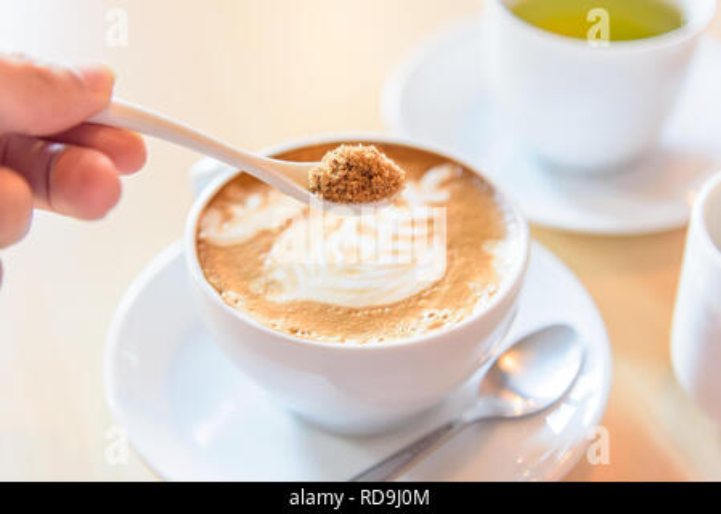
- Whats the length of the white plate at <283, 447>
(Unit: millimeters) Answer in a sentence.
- The longest measurement of the white plate at <283, 447> is around 154 mm.
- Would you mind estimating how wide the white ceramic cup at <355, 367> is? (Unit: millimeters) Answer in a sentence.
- The width across the white ceramic cup at <355, 367> works out to 86 mm.
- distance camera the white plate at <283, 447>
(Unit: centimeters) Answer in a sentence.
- Looking through the camera, the white plate at <283, 447> is about 40.5 cm away.
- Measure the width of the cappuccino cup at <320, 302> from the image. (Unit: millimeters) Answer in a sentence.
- The breadth of the cappuccino cup at <320, 302> is about 98 mm.
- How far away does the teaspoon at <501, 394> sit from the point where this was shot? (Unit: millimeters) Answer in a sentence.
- The teaspoon at <501, 394> has a depth from the camera of 413 mm.
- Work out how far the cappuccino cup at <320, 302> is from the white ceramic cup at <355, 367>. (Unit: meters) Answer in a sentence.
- The cappuccino cup at <320, 302> and the white ceramic cup at <355, 367> sit about 0.032 m from each other.
